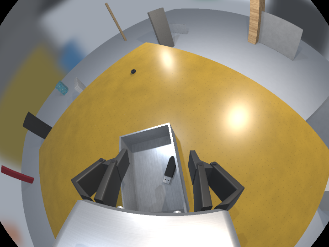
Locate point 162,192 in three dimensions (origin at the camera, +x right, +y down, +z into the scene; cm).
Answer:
(-0.4, 11.9, 18.4)

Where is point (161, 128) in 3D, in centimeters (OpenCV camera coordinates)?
(-0.6, 0.8, 20.3)

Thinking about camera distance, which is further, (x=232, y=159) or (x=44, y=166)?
(x=44, y=166)

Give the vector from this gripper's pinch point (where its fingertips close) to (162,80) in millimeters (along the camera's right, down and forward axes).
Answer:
(2, -166, 180)

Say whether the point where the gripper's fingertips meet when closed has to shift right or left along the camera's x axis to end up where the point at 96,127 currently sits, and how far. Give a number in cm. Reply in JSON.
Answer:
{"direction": "left", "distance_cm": 19.1}

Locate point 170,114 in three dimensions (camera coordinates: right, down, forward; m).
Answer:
(0.013, -0.019, 0.258)

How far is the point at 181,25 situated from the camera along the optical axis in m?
1.616

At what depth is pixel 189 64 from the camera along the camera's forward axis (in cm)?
32.6

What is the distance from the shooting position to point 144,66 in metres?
0.386

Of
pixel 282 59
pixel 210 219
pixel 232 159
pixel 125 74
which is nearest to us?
pixel 210 219

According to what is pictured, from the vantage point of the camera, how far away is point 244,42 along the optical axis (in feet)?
4.154

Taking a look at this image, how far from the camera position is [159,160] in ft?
0.700

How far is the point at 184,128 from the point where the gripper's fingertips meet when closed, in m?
0.109

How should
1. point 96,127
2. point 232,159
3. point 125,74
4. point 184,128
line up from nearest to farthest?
1. point 232,159
2. point 184,128
3. point 96,127
4. point 125,74

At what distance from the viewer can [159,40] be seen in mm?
1356

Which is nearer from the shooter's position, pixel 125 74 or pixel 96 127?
pixel 96 127

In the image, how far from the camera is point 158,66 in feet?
1.186

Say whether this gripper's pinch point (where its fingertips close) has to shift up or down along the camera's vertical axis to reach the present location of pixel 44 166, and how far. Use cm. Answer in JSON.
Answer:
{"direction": "down", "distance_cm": 15.0}

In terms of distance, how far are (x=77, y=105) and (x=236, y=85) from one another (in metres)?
0.574

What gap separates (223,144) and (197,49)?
5.278 ft

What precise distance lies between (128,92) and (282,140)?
0.412m

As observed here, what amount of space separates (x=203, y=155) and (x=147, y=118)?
14.6cm

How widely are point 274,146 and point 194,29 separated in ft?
8.260

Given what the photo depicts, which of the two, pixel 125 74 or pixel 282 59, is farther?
pixel 282 59

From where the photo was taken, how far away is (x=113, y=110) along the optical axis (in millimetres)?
317

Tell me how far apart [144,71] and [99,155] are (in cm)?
29.1

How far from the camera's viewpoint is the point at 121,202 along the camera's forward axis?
0.192 m
